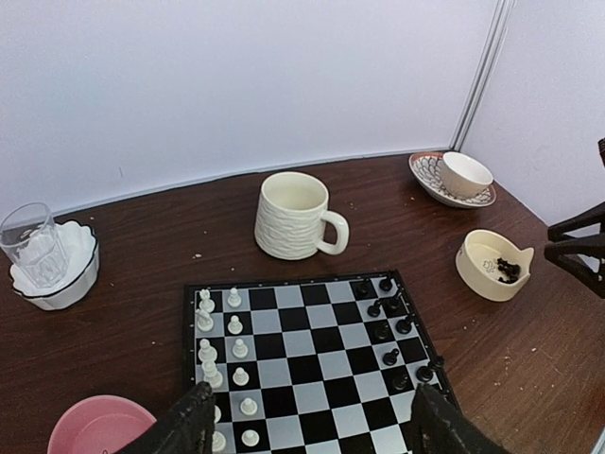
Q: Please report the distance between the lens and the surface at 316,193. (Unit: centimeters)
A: 44.0 cm.
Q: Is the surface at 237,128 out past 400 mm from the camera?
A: Yep.
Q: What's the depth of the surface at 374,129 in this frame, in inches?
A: 27.8 in.
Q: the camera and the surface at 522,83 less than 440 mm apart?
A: Nope.
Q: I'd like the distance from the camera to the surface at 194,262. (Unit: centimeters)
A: 41.3 cm.
